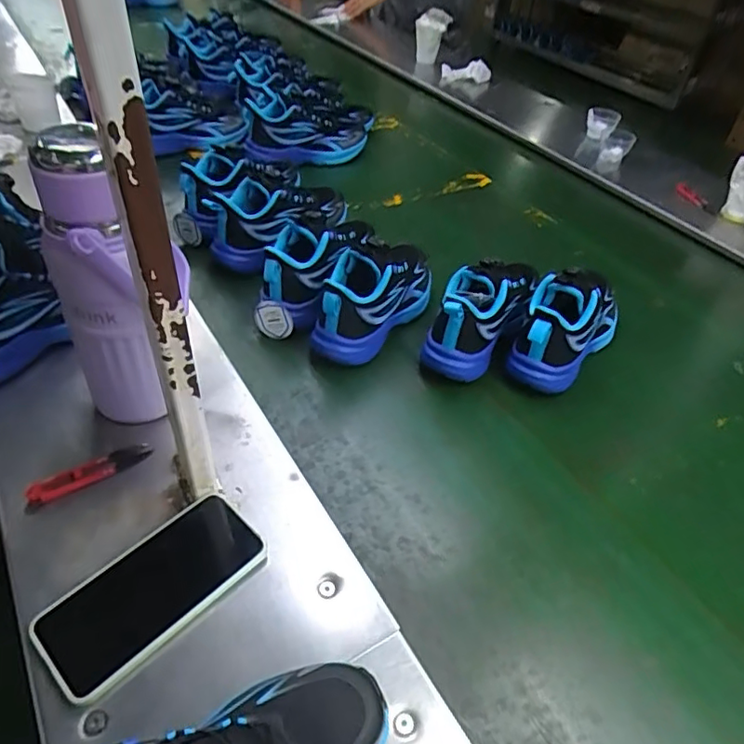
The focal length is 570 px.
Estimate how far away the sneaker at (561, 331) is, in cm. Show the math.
Opposite edges: (594, 271), (534, 390)
True size across the line of sight ≈ 15.6 cm
Size in the image = √((594 − 534)² + (390 − 271)²) = 133 px
Depth = focal length × true size / size in the image = 570 × 15.6 / 133 = 66.9 cm
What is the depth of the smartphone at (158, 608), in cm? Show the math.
Opposite edges: (50, 674), (244, 520)
True size across the line of sight ≈ 18.5 cm
Size in the image = √((244 − 50)² + (674 − 520)²) = 248 px
Depth = focal length × true size / size in the image = 570 × 18.5 / 248 = 42.5 cm
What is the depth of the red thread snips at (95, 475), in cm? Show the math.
Opposite edges: (25, 500), (151, 447)
True size across the line of sight ≈ 11.9 cm
Size in the image = √((151 − 25)² + (500 − 447)²) = 137 px
Depth = focal length × true size / size in the image = 570 × 11.9 / 137 = 49.5 cm
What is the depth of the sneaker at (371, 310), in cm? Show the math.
Opposite edges: (367, 241), (366, 364)
True size across the line of sight ≈ 15.1 cm
Size in the image = √((367 − 366)² + (364 − 241)²) = 123 px
Depth = focal length × true size / size in the image = 570 × 15.1 / 123 = 70.0 cm
